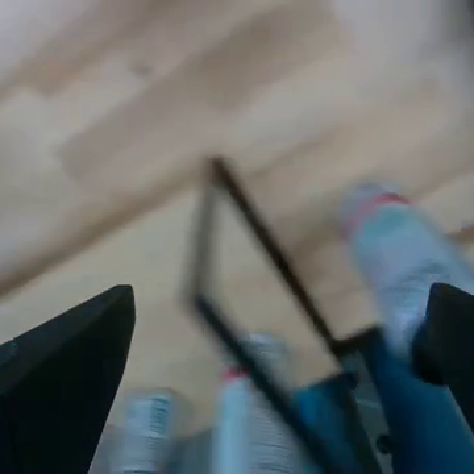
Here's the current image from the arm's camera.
Question: Which way and how far, horizontally and vertically, to line the fingers up with the silver canned beverage at pixel 254,445? Tell me briefly.
Answer: 0 inches left and 6 inches down.

Question: How far forward of the tool tip is the silver canned beverage at pixel 254,445, along the tool axis? Answer in a sentence.
Answer: That'd be 4 inches.

